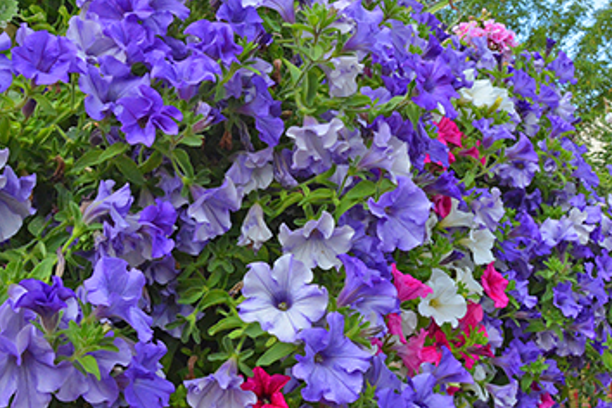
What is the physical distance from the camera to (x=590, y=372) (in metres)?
2.34

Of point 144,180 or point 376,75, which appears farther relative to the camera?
point 376,75

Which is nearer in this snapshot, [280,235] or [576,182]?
[280,235]

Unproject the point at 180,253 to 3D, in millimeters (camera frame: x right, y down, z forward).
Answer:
(-192, 75, 1140)

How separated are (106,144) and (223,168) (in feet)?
0.62

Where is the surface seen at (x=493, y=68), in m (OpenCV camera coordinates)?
(0.57, -0.42, 2.23)

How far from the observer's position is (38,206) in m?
1.11

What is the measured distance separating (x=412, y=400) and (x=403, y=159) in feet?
1.34

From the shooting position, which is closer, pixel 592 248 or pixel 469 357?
pixel 469 357

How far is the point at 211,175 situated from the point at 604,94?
15.9 metres

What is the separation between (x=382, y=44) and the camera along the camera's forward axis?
49.2 inches

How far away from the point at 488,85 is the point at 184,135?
1251mm

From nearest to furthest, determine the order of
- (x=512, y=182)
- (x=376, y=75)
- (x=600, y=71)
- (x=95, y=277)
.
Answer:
(x=95, y=277) < (x=376, y=75) < (x=512, y=182) < (x=600, y=71)

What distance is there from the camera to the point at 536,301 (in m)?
1.98

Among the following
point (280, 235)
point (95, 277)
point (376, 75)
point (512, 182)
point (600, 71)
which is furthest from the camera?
point (600, 71)

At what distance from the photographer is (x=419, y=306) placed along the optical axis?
1.37m

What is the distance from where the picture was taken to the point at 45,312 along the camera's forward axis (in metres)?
0.88

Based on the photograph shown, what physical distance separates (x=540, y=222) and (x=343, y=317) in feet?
4.31

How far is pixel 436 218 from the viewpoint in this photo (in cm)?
156

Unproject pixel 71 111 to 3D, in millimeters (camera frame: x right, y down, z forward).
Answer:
(-325, -129, 1033)

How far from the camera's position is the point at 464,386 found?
1682 mm

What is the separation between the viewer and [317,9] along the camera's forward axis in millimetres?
1146

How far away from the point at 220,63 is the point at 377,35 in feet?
1.00
